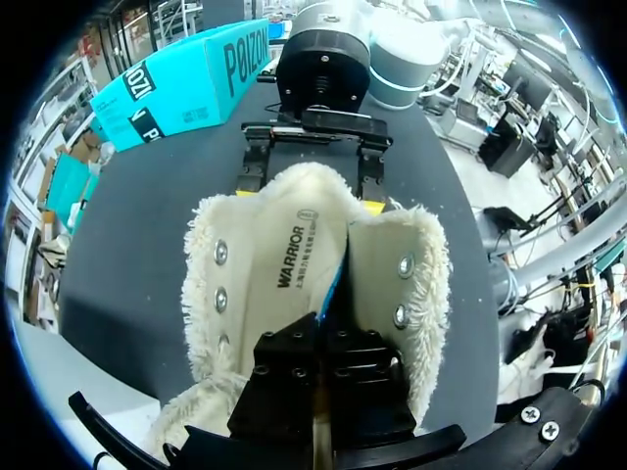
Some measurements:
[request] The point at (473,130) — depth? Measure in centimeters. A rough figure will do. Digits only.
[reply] 132
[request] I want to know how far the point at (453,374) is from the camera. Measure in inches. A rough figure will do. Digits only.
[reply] 6
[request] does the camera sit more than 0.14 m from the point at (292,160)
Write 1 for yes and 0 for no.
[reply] 1
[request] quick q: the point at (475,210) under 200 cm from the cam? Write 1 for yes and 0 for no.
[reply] 1
